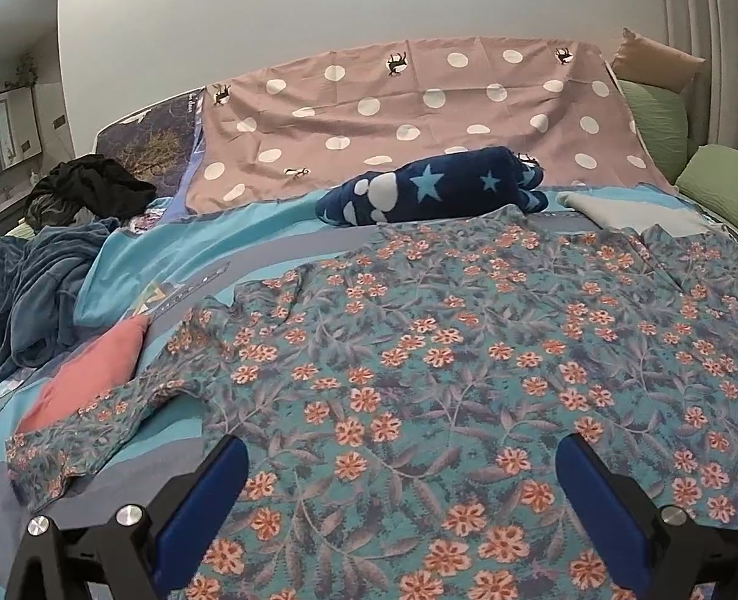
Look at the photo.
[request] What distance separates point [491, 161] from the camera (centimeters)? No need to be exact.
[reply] 46
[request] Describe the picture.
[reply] A teal garment with orange flowers is spread out on a bed, with a rolled navy star-patterned fabric, pillows and other clothes around it, and two gripper fingers in the foreground.
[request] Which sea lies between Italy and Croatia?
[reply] The Adriatic Sea lies between Italy and Croatia.
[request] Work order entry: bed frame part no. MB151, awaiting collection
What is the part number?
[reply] The part number is MB151.
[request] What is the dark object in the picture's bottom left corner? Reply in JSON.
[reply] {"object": "gripper finger"}
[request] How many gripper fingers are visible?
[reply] Two gripper fingers are visible.
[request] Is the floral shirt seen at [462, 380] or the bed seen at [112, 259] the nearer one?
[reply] floral shirt
